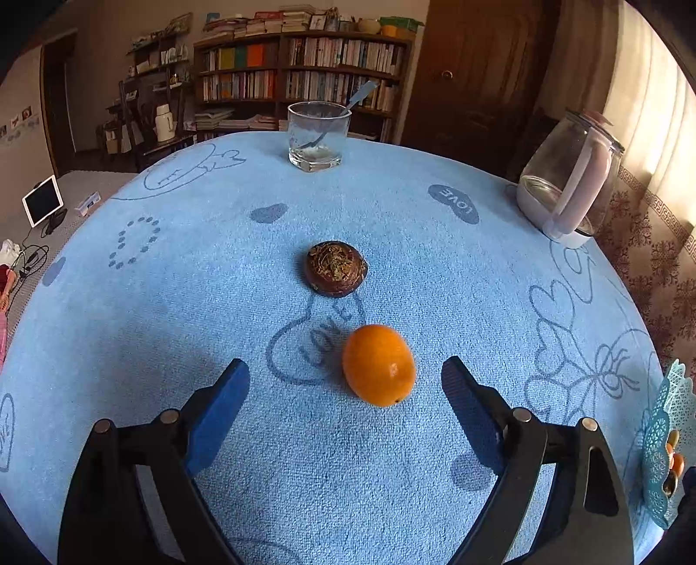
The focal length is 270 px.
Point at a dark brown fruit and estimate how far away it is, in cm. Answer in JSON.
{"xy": [336, 268], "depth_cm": 16.9}
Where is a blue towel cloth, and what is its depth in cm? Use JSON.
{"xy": [392, 478], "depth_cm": 10.9}
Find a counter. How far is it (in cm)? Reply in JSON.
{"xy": [174, 304], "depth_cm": 15.2}
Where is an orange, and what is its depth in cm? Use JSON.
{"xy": [379, 365], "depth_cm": 12.0}
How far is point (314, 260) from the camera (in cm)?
17.4
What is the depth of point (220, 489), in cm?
9.2
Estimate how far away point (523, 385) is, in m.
0.147
